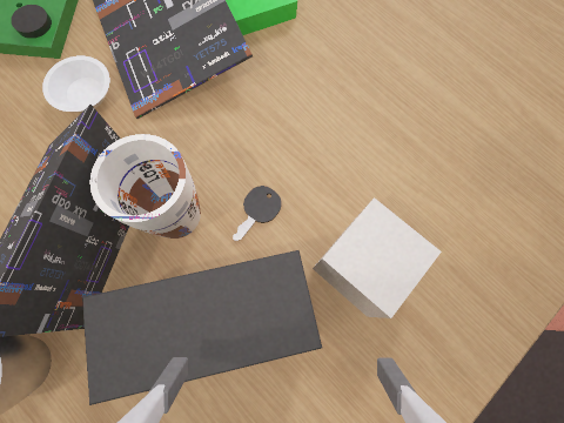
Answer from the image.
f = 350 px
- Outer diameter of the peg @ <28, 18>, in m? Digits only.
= 0.029
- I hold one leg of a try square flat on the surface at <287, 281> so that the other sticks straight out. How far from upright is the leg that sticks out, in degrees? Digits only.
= 0
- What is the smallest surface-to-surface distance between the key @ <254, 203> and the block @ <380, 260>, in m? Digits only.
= 0.047
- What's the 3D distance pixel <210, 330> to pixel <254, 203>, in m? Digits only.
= 0.112
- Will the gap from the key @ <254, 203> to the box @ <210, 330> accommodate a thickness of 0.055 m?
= no
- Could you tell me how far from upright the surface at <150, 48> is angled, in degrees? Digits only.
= 76
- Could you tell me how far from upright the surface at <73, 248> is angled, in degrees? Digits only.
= 0
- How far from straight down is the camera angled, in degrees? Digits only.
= 16
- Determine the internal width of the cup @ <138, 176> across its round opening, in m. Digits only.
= 0.044
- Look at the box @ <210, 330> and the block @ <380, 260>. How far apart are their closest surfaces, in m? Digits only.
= 0.014
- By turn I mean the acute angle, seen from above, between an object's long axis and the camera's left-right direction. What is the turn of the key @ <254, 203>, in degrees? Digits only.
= 54
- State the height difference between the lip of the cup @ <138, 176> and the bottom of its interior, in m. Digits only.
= 0.072
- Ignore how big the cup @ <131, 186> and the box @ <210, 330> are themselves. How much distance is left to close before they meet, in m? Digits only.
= 0.031
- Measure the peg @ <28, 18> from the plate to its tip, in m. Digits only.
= 0.007
